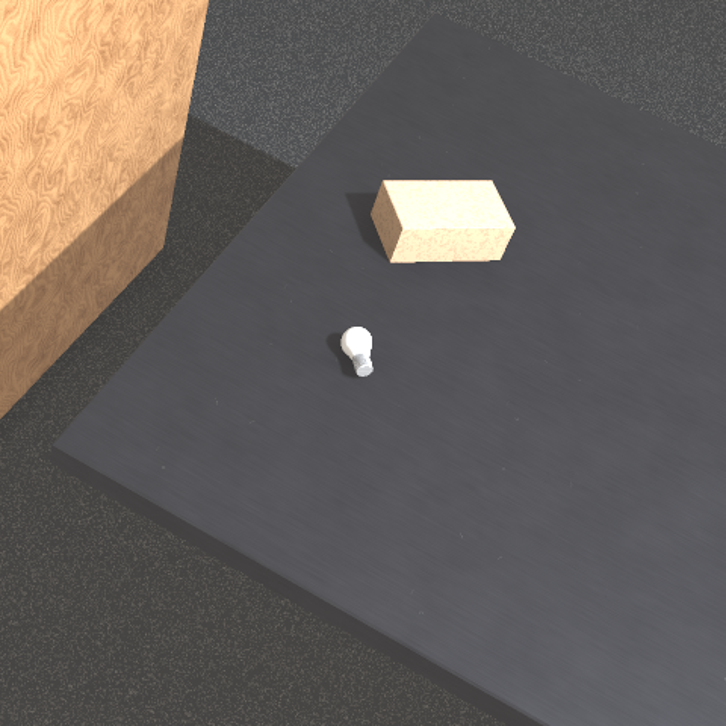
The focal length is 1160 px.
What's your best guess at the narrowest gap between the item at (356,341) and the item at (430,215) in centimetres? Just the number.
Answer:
12.7
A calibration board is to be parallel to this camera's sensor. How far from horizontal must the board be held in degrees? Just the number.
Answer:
44
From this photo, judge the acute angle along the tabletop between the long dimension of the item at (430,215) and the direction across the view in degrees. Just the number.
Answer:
16
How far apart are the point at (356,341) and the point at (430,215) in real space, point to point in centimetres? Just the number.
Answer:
19.0
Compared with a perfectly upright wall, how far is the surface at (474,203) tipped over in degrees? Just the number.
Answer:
90
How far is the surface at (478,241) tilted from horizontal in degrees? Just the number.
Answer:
90
